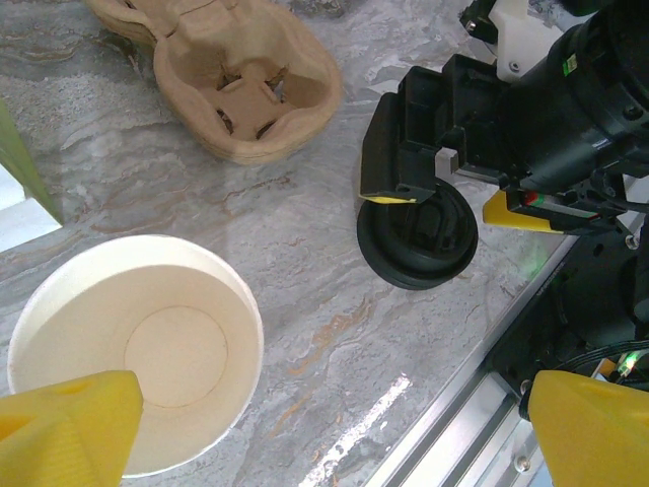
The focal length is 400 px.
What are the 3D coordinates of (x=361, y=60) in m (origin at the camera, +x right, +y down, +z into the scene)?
(0.029, -0.165, 0.355)

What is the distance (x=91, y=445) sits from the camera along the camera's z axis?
3.00 inches

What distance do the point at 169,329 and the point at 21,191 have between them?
0.361ft

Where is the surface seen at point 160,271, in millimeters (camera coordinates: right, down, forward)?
(-80, 13, 188)

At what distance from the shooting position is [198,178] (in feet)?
0.939

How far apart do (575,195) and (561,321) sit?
0.167 meters

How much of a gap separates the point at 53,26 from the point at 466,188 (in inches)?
13.66

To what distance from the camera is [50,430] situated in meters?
0.066

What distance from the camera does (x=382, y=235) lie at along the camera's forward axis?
0.288 m

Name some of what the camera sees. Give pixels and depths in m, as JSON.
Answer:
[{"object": "open paper cup", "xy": [133, 350], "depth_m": 0.243}]

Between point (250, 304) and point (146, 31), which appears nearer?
point (250, 304)

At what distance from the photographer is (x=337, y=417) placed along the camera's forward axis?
262mm

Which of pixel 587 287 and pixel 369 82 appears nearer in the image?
pixel 587 287

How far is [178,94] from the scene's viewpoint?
0.783 ft

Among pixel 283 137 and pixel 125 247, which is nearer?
pixel 125 247

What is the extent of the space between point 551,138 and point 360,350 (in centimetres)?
18.0

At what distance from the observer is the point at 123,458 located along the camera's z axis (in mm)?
87

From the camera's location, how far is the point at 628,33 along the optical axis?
132mm
